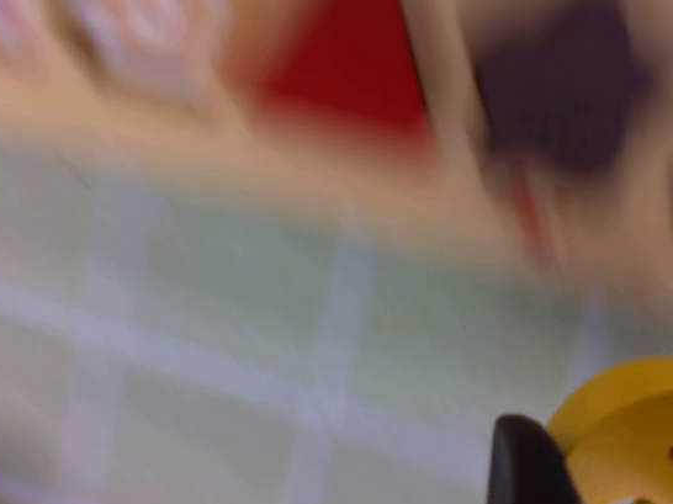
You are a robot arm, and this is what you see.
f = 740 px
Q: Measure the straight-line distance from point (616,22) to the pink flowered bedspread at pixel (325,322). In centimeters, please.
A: There isn't a pink flowered bedspread in this view.
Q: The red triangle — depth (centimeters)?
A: 15.7 centimeters
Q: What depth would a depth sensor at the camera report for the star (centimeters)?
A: 14.9 centimeters
